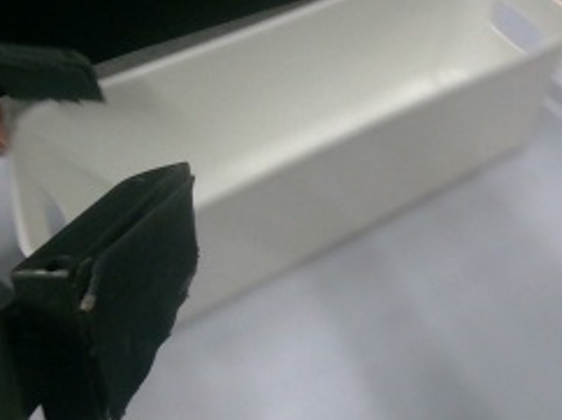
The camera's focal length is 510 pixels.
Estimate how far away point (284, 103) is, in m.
0.314
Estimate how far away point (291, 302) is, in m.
0.273
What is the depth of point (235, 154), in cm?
32.4
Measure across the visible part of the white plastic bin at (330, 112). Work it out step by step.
Physical size ≈ 12.3 cm
Edge pixels: (258, 26), (339, 239)
Apparent size = √((339 - 258)² + (239 - 26)²) = 228 px
